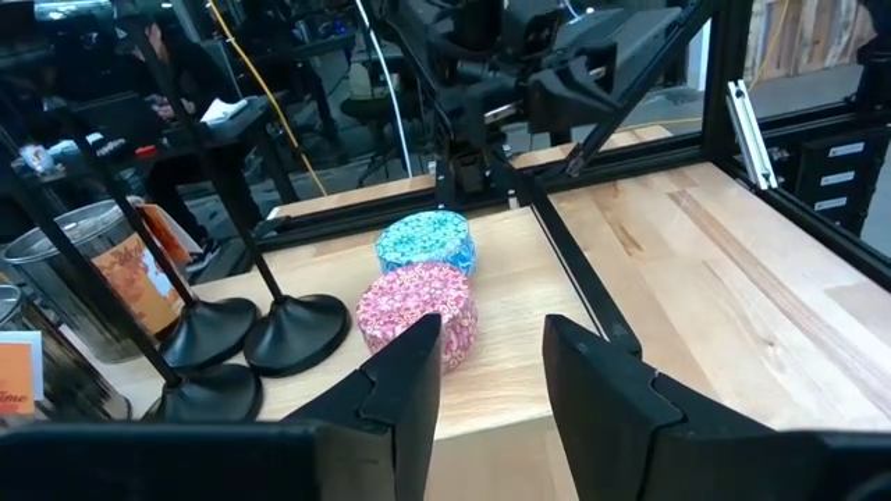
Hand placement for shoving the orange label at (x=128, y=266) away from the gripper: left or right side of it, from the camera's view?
Right.
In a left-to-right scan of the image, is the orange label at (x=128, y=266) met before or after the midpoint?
Before.
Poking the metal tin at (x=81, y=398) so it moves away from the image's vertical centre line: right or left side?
Right.
